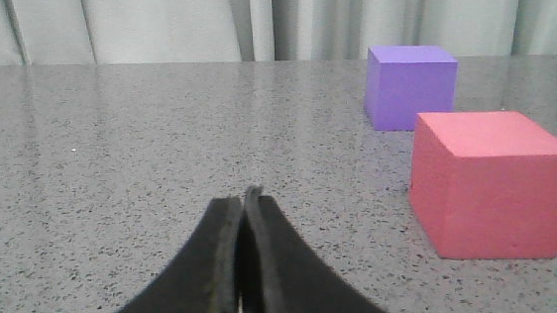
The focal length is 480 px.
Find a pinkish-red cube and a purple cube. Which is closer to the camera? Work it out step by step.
Pinkish-red cube: at (487, 183), depth ≈ 23.7 cm
Purple cube: at (410, 85), depth ≈ 39.9 cm
Comparison: 23.7 < 39.9
Closer to the camera: pinkish-red cube
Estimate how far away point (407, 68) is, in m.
0.394
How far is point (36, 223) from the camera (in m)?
0.298
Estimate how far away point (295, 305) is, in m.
0.070
